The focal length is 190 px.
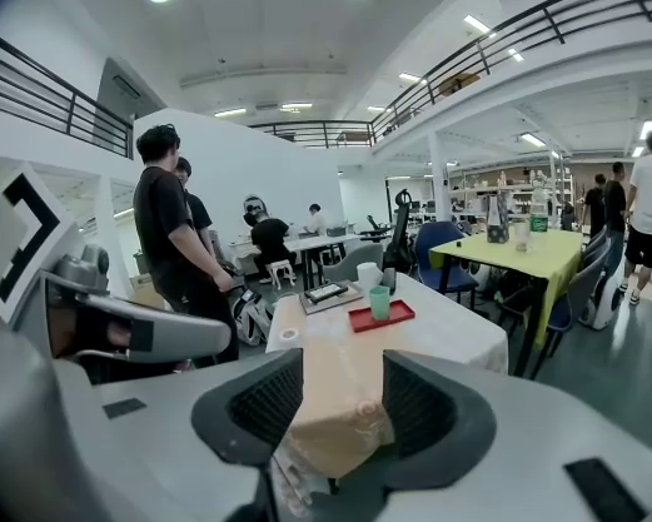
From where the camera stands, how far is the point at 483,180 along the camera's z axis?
2683mm

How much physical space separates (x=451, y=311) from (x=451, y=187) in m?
3.756

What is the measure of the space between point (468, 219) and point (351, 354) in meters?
4.150

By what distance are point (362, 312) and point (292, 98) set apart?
616.2 centimetres

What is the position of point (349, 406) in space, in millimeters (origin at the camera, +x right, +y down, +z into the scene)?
(40, 270, 299)

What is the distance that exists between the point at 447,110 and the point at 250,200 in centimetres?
376.6

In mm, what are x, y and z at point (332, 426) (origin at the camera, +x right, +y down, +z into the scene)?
(6, 307, 287)

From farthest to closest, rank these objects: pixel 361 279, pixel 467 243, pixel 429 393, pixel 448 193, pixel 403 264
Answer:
1. pixel 448 193
2. pixel 403 264
3. pixel 467 243
4. pixel 361 279
5. pixel 429 393

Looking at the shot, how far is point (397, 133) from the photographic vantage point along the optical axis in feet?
12.323

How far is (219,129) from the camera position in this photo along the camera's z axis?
8.189 ft

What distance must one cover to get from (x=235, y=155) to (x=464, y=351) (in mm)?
3549

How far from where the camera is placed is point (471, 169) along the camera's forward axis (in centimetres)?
271.1

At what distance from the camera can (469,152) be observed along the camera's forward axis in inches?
130.95

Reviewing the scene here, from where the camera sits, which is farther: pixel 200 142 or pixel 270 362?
pixel 200 142

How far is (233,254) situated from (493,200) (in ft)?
10.673

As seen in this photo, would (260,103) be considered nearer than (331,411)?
No

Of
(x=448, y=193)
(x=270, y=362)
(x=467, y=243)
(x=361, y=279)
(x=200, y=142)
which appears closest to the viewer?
(x=270, y=362)

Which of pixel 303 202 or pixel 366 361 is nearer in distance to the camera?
pixel 366 361

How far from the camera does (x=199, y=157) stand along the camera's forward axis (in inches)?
96.35

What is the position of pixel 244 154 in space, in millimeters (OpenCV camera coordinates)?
(-1377, -1751, 2778)

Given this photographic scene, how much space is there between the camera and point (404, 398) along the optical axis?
84 millimetres

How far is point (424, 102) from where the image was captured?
3.058 m

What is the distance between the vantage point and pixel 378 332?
1.643 feet
